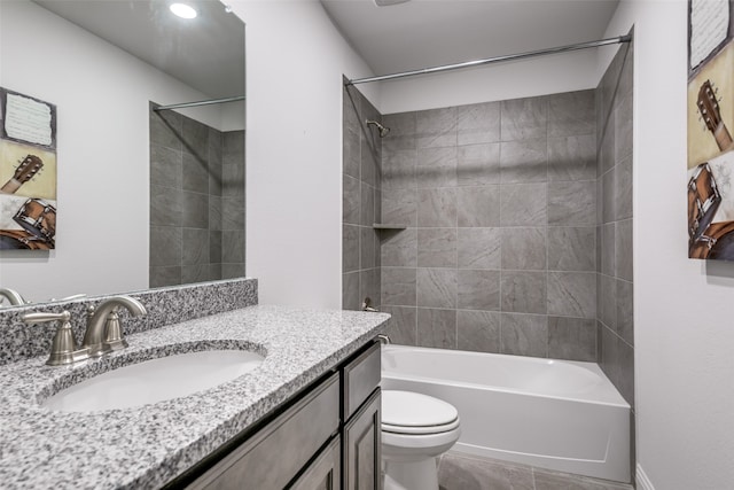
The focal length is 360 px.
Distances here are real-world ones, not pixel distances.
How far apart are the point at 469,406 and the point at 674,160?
1541 mm

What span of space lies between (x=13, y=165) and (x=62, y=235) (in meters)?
0.18

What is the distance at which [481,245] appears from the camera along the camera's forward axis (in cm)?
281

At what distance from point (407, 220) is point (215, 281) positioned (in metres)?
1.97

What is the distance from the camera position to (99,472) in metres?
0.38

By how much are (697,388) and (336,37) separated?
247cm

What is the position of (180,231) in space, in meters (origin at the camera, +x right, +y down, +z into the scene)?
(-0.61, -0.05, 1.20)

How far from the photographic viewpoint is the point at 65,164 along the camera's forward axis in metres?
0.86

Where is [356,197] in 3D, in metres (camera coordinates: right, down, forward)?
(-0.08, -0.33, 2.57)

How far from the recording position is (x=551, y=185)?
2.64 m

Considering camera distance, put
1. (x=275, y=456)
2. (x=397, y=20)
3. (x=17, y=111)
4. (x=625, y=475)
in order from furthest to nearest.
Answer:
1. (x=397, y=20)
2. (x=625, y=475)
3. (x=17, y=111)
4. (x=275, y=456)

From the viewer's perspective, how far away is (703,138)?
1.09m

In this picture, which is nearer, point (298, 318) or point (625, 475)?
point (298, 318)

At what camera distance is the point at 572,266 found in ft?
8.49

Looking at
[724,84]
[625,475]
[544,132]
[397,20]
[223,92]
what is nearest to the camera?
[724,84]

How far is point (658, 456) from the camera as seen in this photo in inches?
59.4

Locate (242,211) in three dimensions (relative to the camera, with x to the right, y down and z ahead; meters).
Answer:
(-0.49, -0.13, 1.44)

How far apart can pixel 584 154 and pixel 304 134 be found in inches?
77.3

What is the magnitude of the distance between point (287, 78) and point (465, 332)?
85.2 inches

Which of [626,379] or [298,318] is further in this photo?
[626,379]

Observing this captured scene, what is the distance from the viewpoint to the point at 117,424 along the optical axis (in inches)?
19.0

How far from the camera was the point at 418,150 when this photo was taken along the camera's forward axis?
9.78 feet
